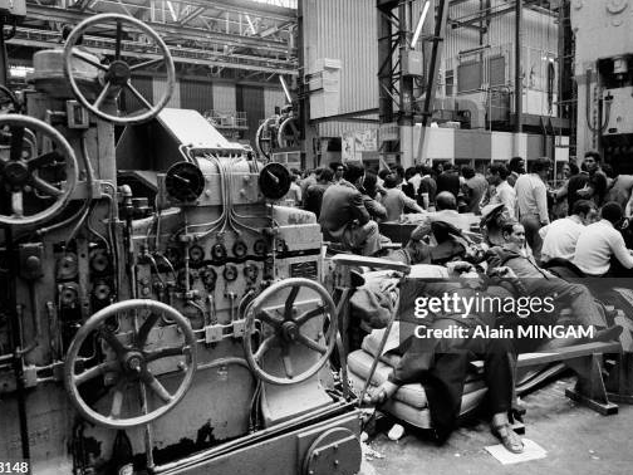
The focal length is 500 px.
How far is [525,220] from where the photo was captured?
568cm

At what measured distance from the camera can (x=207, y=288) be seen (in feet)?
7.47

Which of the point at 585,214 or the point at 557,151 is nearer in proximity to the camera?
the point at 585,214

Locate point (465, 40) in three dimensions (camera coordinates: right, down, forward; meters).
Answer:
(5.31, -7.01, 17.63)

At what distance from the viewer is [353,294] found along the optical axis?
3.76m

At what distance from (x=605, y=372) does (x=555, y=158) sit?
10.3 meters

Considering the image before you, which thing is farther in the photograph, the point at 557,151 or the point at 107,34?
the point at 557,151

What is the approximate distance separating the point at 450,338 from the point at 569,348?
979 mm

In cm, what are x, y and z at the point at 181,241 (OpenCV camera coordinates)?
(-58, 2, 216)

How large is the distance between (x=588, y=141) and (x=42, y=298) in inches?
327

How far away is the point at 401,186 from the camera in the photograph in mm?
7035

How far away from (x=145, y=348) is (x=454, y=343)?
177cm

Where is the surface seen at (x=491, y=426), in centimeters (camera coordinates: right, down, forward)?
(107, 115, 303)

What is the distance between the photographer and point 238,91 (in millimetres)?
17974

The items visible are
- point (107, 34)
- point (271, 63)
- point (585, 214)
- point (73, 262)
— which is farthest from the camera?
point (271, 63)

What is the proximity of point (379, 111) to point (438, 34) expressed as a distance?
1842 mm

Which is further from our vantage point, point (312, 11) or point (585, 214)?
point (312, 11)

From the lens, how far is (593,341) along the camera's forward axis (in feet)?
11.2

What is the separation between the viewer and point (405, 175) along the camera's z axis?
8.25 metres

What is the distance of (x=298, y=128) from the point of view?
33.0 ft

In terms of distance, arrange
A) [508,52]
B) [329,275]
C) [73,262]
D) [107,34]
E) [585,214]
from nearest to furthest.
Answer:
[73,262]
[329,275]
[585,214]
[107,34]
[508,52]

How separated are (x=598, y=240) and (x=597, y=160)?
12.8 feet

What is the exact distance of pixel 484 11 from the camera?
54.9 ft
